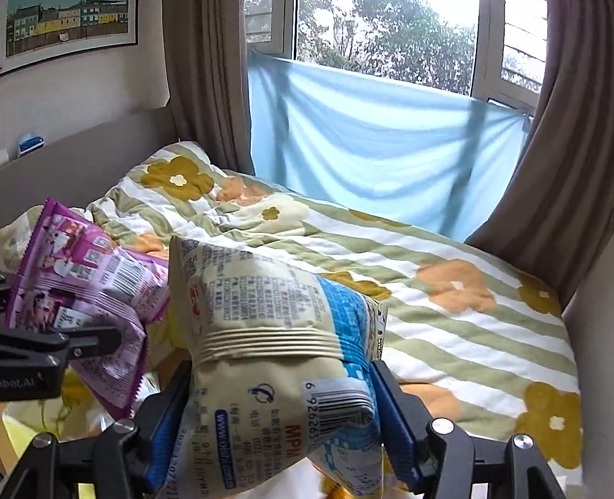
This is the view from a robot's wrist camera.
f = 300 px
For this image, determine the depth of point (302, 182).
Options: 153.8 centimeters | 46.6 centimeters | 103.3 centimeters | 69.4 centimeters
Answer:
153.8 centimeters
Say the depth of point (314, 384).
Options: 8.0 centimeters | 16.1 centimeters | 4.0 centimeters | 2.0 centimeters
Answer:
8.0 centimeters
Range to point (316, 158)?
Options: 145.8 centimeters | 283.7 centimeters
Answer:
145.8 centimeters
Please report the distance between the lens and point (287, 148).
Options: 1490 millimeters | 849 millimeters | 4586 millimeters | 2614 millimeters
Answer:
1490 millimeters
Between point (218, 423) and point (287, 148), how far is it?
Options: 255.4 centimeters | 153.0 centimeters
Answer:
153.0 centimeters
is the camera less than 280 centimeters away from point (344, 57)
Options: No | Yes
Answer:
Yes
